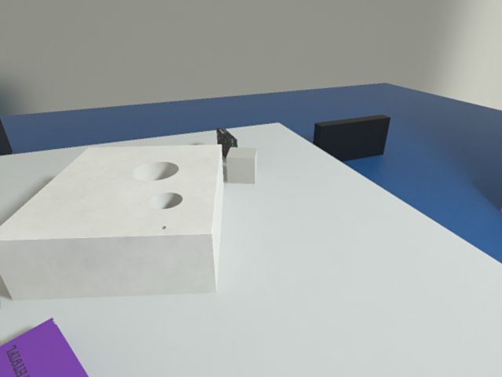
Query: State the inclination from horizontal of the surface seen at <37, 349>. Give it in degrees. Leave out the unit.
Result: 0
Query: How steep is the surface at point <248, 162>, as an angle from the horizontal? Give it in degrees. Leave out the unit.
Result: 90
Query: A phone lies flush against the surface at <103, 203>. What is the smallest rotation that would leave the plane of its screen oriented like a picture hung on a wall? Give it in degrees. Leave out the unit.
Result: 90
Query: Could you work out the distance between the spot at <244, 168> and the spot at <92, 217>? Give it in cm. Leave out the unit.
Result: 22
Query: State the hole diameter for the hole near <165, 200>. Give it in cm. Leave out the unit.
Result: 3
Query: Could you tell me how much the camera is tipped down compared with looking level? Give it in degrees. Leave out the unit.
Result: 28
